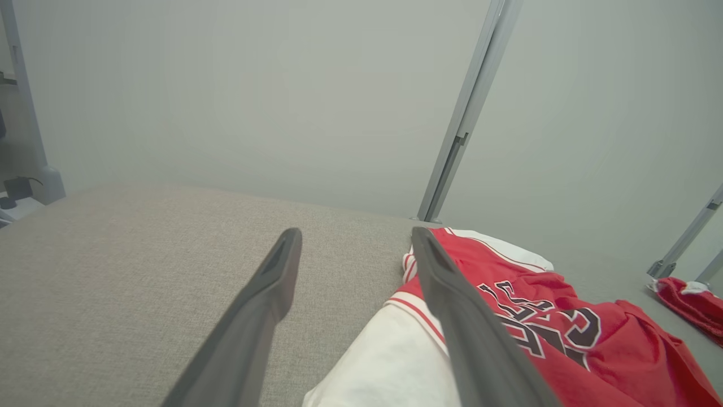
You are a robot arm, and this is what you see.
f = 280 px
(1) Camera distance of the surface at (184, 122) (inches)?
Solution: 25in
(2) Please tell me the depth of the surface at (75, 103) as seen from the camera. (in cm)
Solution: 59cm
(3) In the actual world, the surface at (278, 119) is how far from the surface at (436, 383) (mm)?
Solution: 633mm
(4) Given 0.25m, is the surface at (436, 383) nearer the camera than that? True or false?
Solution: true
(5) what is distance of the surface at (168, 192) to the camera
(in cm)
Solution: 41cm
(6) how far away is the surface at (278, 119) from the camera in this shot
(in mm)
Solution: 659mm
